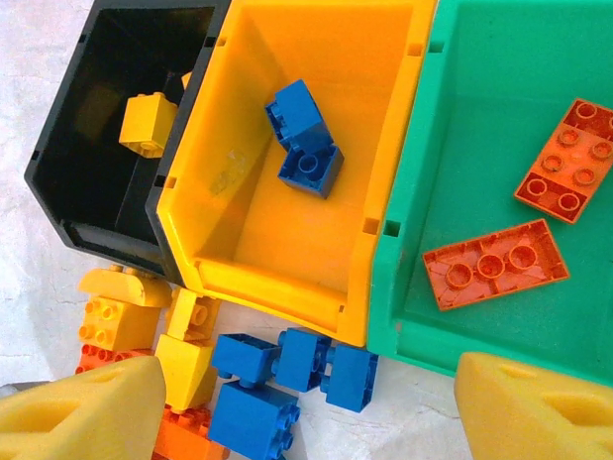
depth check: point (250, 331) vs point (318, 20), which is farther
The farther one is point (250, 331).
Is point (508, 73) or point (154, 40) the nearer one?
The closer one is point (508, 73).
point (55, 366) or point (340, 36) nearer to camera
Point (340, 36) is closer to the camera.
How distant is point (340, 36) from point (250, 331) in cm? A rough figure will do.
Roughly 20 centimeters in a straight line.
From this vantage point, how far off is point (565, 181) in cm? A rough figure will do.
20 centimeters, roughly.
Please compute the straight-line distance between point (55, 366) and point (318, 20). Answer in cm. A rough figure will do.
About 33 centimeters, straight-line.
